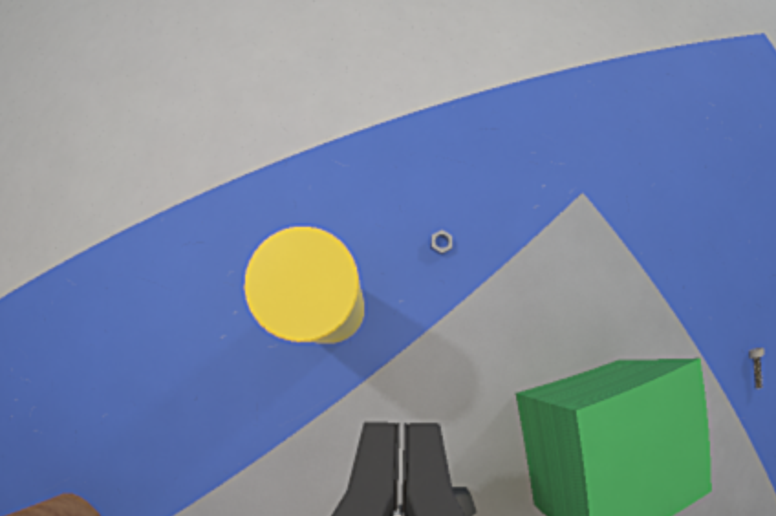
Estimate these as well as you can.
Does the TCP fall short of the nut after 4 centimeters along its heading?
yes
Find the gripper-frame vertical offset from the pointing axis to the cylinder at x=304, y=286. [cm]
up by 3.3 centimeters
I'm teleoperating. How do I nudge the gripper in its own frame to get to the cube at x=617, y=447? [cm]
right by 7.5 centimeters / down by 2.4 centimeters / forward by 0.8 centimeters
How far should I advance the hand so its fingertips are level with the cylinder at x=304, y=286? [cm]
2.5 centimeters
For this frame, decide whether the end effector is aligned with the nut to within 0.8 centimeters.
no
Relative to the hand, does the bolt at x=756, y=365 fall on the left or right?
right
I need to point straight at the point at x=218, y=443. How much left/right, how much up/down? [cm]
left by 8.7 centimeters / down by 6.6 centimeters
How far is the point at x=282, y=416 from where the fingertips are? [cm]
9.2 centimeters
